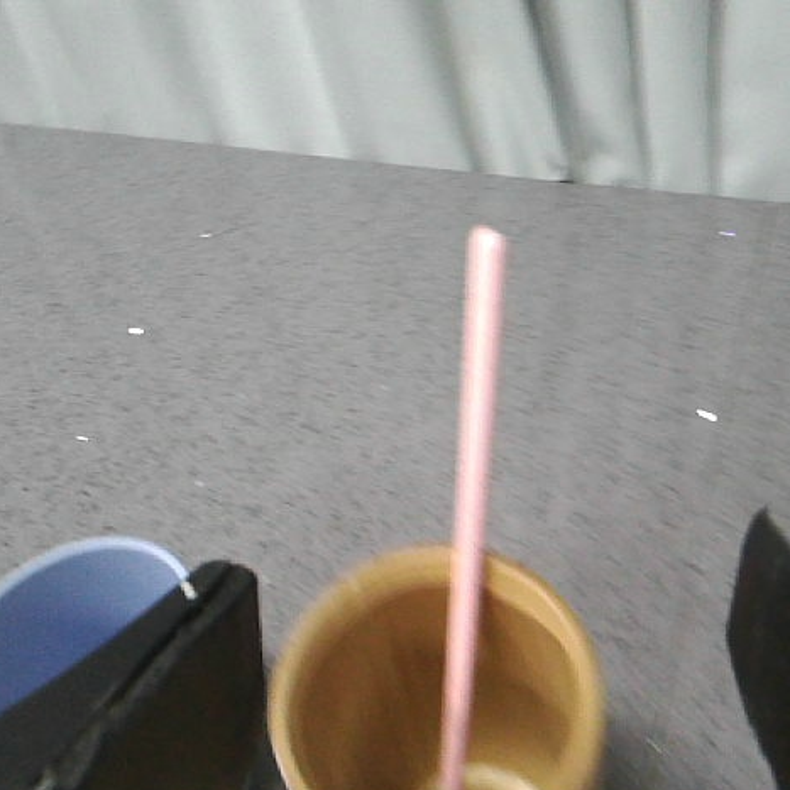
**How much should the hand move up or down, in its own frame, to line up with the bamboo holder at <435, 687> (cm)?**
11.3 down

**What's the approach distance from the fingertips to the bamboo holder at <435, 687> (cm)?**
11.8

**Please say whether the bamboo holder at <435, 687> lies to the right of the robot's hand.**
Nope

